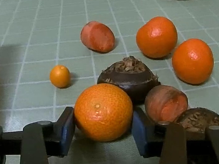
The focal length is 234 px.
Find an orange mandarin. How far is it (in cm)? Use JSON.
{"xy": [103, 112], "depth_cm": 13.2}
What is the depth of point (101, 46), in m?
0.24
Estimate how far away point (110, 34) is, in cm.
24.4
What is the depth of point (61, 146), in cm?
9.9
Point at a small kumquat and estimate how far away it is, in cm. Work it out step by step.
Position in the image: (59, 76)
Edges: (60, 65), (60, 88)
Size in pixels = 88 - 65 = 23 px
Physical size ≈ 2.1 cm
Depth = focal length * physical size / size in pixels = 234 * 2.1 / 23 = 21.4 cm
